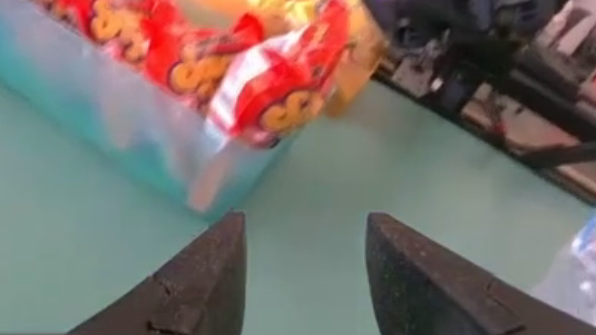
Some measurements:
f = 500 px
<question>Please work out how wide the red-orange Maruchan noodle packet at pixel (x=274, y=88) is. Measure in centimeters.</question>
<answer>roughly 5.6 cm</answer>
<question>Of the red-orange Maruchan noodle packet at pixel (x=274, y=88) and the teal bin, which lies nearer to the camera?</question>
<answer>The red-orange Maruchan noodle packet is closest.</answer>
